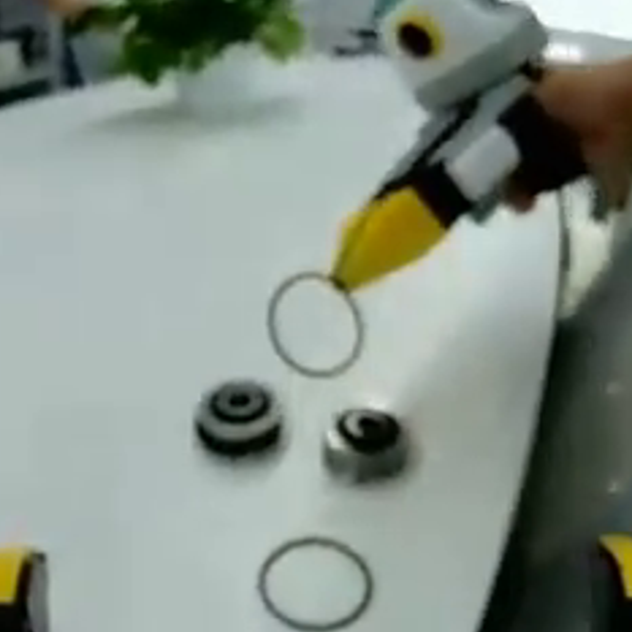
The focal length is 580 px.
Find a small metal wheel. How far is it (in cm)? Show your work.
Pixel: (242, 421)
Edges: (196, 420), (283, 420)
Apparent span = 283 - 196 = 87 px
Actual span ≈ 4.1 cm
Distance from the camera = focal length × actual span / apparent span = 580 × 4.1 / 87 = 27.3 cm
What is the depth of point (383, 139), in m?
0.821
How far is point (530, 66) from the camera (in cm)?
26.7
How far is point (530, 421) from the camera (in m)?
0.291
